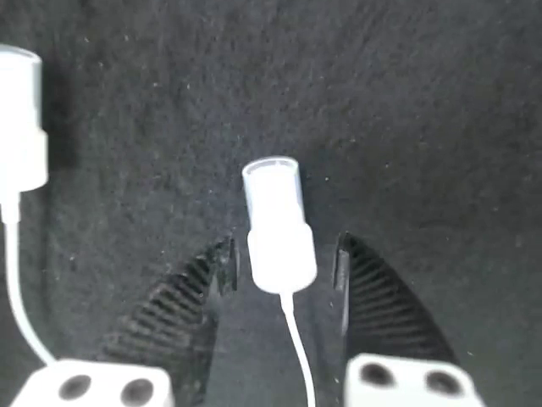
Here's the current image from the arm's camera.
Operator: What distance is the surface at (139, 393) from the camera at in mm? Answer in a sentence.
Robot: I'd estimate 74 millimeters.
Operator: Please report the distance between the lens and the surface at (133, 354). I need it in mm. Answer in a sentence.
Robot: The camera is 84 millimeters from the surface at (133, 354).
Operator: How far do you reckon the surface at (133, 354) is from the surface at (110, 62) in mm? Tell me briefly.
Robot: ~87 millimeters
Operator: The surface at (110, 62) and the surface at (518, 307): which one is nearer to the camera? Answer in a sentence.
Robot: The surface at (110, 62) is closer to the camera.
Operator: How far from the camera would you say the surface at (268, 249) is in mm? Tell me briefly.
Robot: About 112 millimeters.
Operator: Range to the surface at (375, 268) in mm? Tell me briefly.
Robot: Maybe 108 millimeters.
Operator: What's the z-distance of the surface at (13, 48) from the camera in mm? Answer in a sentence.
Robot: It's roughly 118 millimeters from the lens.
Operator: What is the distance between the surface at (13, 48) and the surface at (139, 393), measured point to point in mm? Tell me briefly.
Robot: Somewhere around 108 millimeters.
